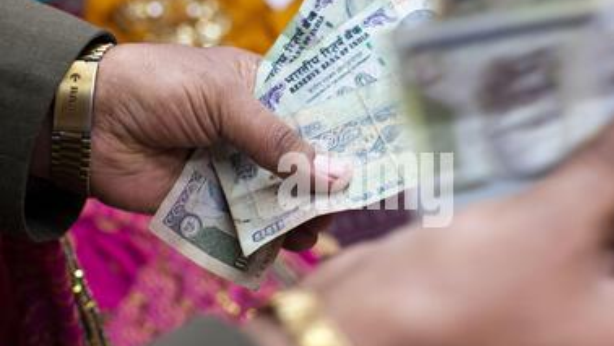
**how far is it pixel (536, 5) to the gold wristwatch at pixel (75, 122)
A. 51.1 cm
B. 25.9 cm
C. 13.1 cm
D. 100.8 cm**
B

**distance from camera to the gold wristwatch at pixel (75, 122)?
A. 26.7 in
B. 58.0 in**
A

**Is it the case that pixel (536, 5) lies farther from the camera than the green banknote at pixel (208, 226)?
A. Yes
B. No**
B

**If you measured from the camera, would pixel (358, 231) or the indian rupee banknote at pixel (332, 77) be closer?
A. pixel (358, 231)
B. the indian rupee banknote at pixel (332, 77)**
B

